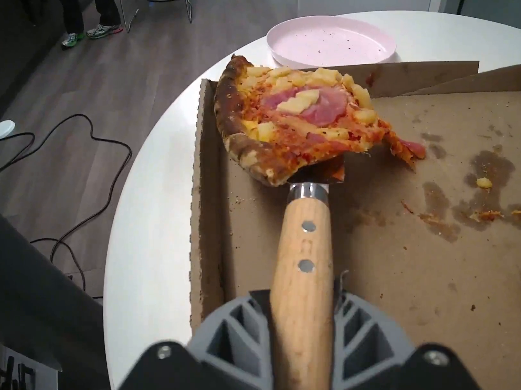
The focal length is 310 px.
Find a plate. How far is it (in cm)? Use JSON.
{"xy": [304, 42], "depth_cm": 46.6}
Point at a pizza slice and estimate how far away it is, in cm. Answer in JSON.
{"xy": [284, 119], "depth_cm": 20.0}
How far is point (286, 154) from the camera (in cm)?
17.8
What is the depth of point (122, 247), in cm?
23.5
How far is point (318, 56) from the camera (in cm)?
43.5
